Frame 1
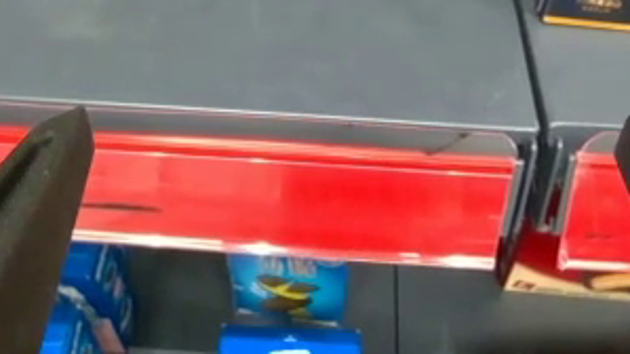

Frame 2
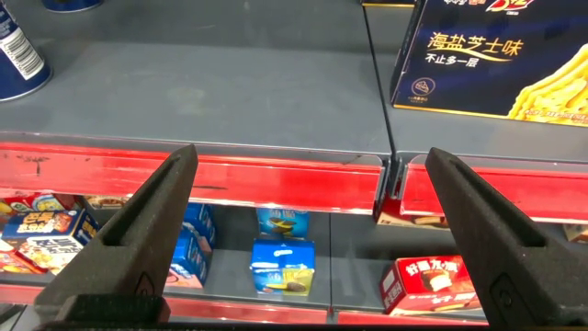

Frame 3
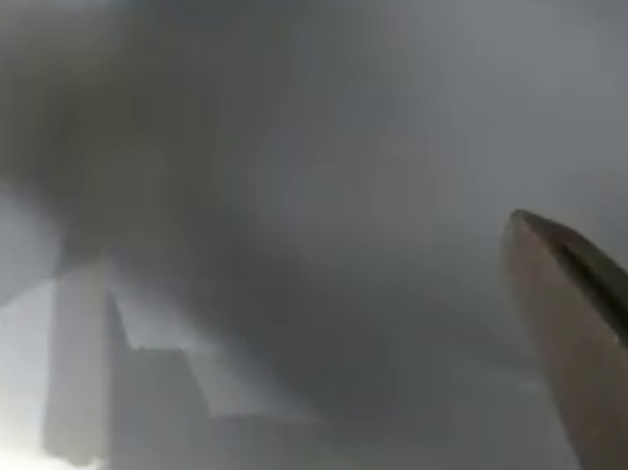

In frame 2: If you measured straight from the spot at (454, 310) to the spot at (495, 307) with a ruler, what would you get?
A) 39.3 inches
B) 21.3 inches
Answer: B
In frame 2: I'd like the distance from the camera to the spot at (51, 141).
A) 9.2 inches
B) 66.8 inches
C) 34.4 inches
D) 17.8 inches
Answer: A
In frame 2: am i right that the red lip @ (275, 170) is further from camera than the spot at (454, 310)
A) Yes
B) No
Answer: B
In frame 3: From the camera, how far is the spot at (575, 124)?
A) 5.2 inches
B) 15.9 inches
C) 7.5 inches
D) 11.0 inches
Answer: D
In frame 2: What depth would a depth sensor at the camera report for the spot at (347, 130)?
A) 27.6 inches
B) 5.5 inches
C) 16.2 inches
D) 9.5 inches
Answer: D
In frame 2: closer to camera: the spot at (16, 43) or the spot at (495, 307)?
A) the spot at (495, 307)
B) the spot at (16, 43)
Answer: A
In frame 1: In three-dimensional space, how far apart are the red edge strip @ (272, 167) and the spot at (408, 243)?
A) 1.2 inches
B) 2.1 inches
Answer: B
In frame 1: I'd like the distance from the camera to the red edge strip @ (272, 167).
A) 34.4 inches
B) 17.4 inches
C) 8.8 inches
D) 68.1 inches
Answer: C
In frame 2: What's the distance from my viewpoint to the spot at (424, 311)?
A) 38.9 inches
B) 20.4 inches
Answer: B
